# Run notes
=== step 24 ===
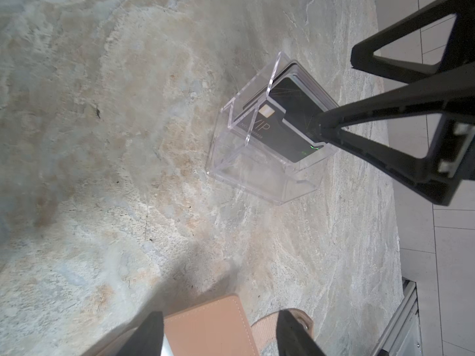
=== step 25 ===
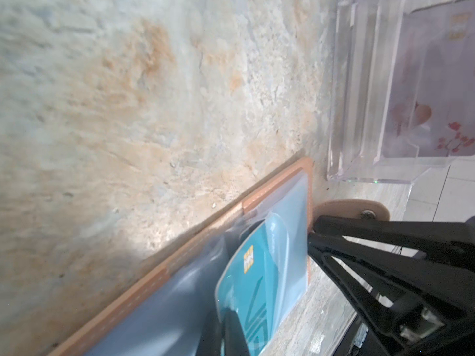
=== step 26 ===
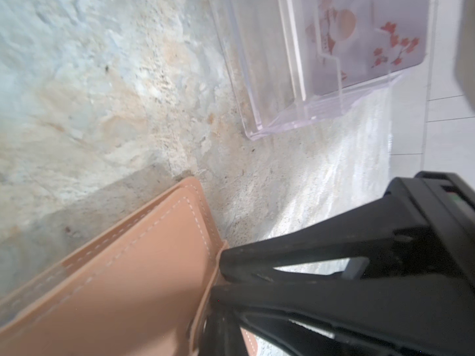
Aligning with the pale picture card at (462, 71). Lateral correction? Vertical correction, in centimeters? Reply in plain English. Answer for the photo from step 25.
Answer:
Move 14.6 centimeters right and 9.0 centimeters up.
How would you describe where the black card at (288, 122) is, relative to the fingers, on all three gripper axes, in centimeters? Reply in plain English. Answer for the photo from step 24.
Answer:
Move the gripper 5.3 centimeters right, 5.6 centimeters up and 11.8 centimeters forward.
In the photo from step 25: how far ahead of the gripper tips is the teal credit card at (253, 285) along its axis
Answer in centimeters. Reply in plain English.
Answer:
It's 2.0 centimeters.
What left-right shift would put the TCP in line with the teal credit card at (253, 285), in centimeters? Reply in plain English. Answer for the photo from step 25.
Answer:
Looks like 1.7 centimeters right.
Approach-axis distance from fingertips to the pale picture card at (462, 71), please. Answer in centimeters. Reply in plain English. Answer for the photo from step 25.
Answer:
Close to 8.8 centimeters.
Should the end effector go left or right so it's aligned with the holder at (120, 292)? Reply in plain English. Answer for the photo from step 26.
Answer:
Left.
